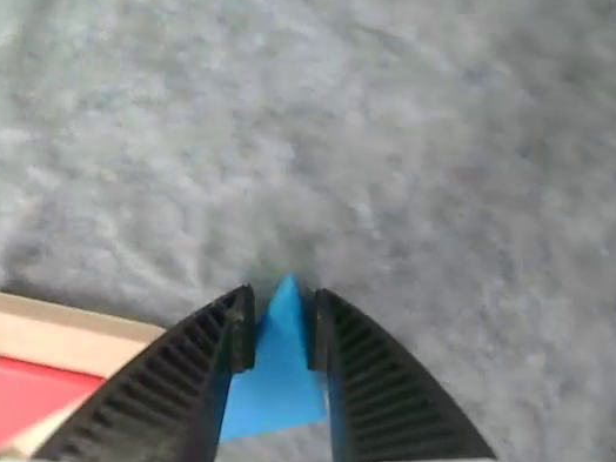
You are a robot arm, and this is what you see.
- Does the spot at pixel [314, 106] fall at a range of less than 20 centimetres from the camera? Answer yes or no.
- Yes
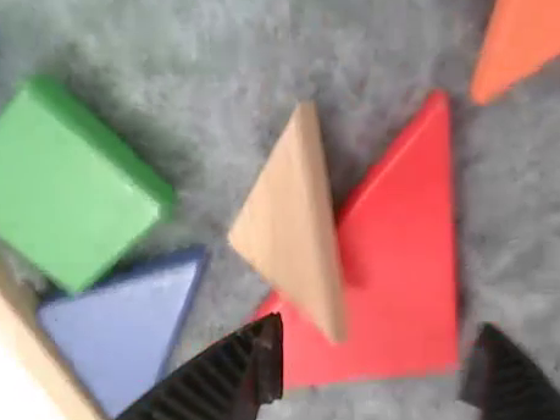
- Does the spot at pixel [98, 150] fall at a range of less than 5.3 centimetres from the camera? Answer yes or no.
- No
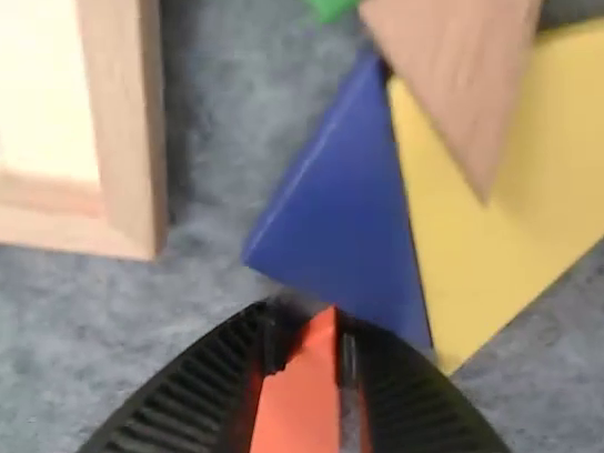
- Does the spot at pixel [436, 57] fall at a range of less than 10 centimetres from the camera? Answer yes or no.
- Yes
